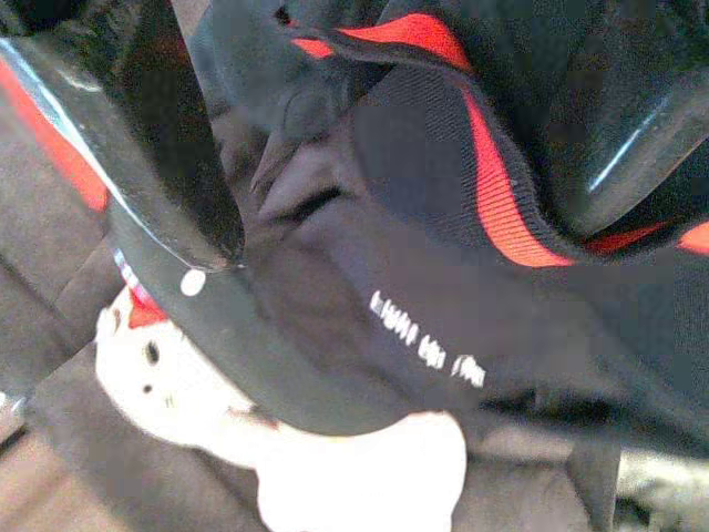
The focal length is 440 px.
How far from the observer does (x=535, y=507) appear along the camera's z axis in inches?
28.96

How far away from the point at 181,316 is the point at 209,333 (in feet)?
0.111

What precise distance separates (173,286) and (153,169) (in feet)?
1.321

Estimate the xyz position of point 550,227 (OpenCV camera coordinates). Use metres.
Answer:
(0.040, -0.009, 0.090)

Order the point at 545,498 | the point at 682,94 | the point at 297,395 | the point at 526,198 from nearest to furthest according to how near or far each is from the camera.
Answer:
1. the point at 682,94
2. the point at 526,198
3. the point at 297,395
4. the point at 545,498

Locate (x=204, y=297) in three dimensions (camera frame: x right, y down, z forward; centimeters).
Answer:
(-14.7, 2.7, 43.6)

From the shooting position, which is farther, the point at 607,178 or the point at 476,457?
the point at 476,457

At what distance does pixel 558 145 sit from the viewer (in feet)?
0.280

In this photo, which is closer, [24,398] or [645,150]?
[645,150]

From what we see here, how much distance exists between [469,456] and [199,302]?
594 mm

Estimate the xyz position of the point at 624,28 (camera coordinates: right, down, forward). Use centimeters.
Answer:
(4.2, -3.7, 6.8)

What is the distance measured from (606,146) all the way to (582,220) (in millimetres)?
15

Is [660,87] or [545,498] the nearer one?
[660,87]

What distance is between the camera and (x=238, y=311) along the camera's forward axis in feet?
1.418

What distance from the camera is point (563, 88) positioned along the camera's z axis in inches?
3.29

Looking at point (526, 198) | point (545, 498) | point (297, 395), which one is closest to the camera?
point (526, 198)

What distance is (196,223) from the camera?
79mm

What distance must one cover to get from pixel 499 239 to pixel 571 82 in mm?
37

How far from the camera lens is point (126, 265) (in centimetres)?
44.2

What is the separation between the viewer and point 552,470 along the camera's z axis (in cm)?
74.3

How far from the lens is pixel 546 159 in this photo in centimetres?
8.8

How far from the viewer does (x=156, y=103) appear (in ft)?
0.206

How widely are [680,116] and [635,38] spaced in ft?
0.046
